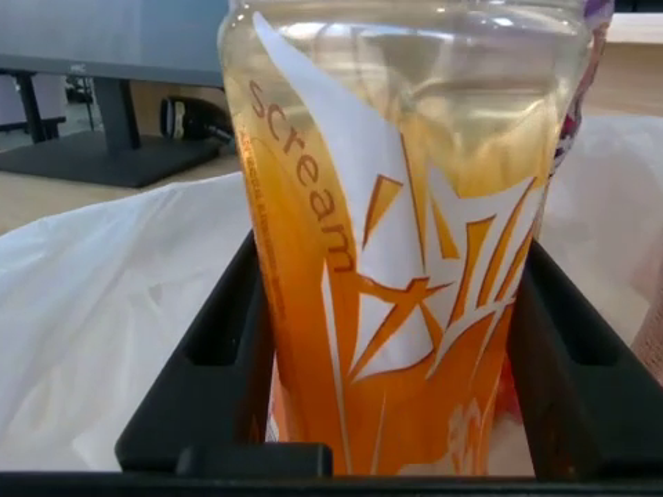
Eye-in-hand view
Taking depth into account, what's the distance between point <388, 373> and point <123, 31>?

545 mm

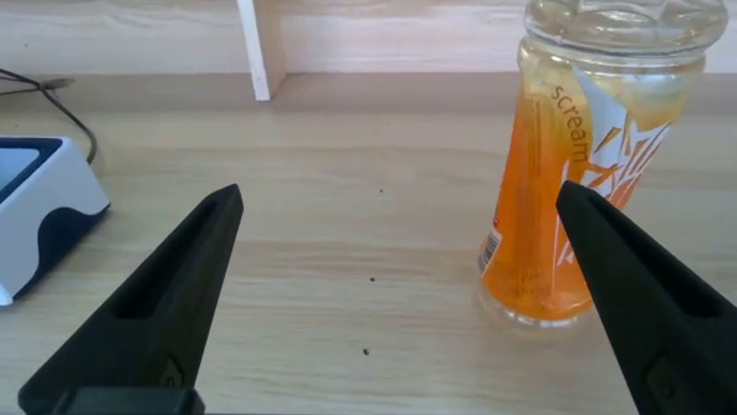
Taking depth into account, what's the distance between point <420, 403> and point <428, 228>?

142 mm

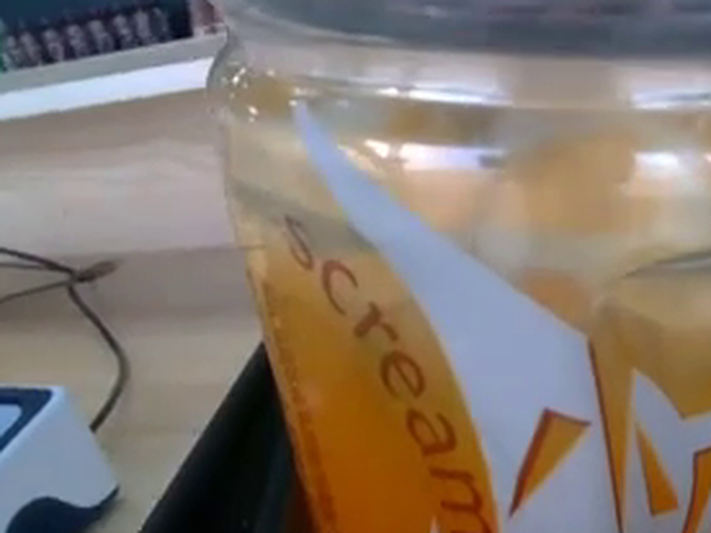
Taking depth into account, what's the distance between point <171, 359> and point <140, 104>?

259 mm

